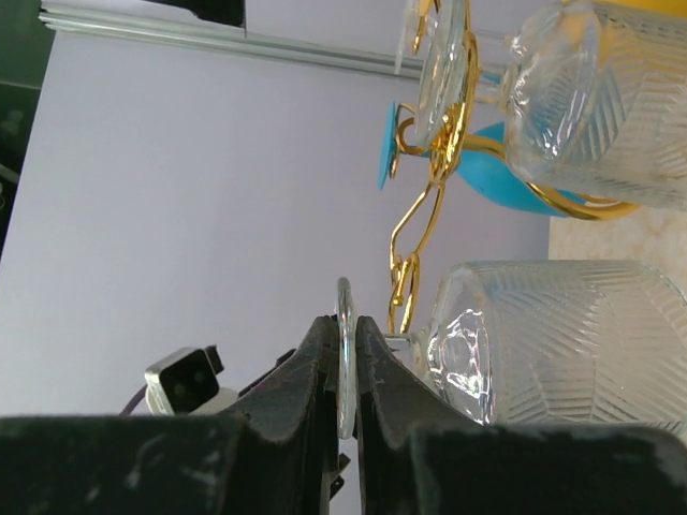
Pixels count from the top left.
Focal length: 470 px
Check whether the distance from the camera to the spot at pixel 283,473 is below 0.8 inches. Nope
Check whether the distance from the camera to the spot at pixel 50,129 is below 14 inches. Nope
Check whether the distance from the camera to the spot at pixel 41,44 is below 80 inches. Yep
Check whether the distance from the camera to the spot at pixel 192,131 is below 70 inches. Yep
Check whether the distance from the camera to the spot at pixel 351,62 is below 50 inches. Yep
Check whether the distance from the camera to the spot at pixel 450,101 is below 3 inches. Nope
